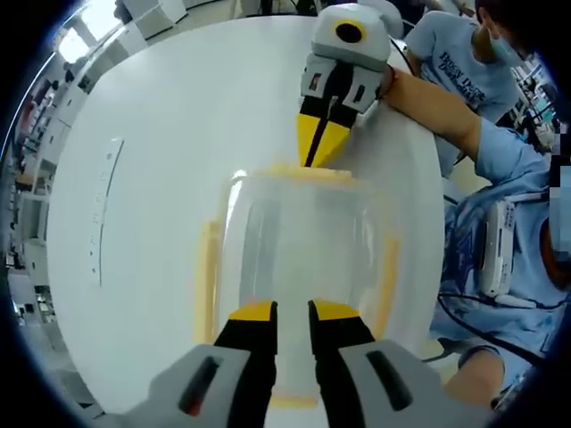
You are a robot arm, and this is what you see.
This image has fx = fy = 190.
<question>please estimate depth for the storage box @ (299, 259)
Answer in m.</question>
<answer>0.203 metres</answer>
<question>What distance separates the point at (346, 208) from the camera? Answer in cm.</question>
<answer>21.1 centimetres</answer>
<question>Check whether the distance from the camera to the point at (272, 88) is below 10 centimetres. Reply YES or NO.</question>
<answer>NO</answer>
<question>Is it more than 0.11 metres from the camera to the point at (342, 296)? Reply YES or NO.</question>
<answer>YES</answer>
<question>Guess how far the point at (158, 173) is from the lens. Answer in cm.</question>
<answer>22.5 centimetres</answer>
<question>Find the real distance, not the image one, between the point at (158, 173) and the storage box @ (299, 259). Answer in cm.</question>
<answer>23.4 centimetres</answer>
